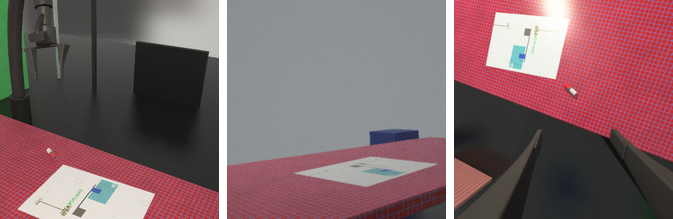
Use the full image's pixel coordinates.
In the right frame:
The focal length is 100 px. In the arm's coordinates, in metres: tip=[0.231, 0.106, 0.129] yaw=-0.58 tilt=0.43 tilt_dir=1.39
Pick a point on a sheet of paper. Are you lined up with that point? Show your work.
Sheet of paper: at (527, 43)
Going straight down, the gripper lands at: (579, 117)
Offset right in the image: about -0.188 m
Offset up in the image: about 0.275 m
Image right, in the arm's axes = (cos(yaw), sin(yaw)) = (cos(-0.58), sin(-0.58)) = (0.836, -0.548)
Image up, in the arm's axes = (-sin(yaw), cos(yaw)) = (0.548, 0.836)
Move = offset right * image right + offset up * image up = -0.188 * (0.836, -0.548) + 0.275 * (0.548, 0.836) = (-0.006, 0.333) m
Goal = tip + move = (0.231, 0.106) + (-0.006, 0.333) = (0.225, 0.439) m
Length of the move = sqrt((-0.006)^2 + 0.333^2) = 0.333 m
Lined up (within 0.02 m)? 0.333 >= 0.02, so no
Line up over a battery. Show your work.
Battery: at (570, 88)
Going straight down, the gripper lands at: (579, 117)
Offset right in the image: about -0.029 m
Offset up in the image: about 0.097 m
Image right, in the arm's axes = (cos(yaw), sin(yaw)) = (cos(-0.58), sin(-0.58)) = (0.836, -0.548)
Image up, in the arm's axes = (-sin(yaw), cos(yaw)) = (0.548, 0.836)
Move = offset right * image right + offset up * image up = -0.029 * (0.836, -0.548) + 0.097 * (0.548, 0.836) = (0.029, 0.097) m
Goal = tip + move = (0.231, 0.106) + (0.029, 0.097) = (0.260, 0.203) m
Length of the move = sqrt(0.029^2 + 0.097^2) = 0.101 m
Lined up before the move (within 0.02 m)? 0.101 >= 0.02, so no
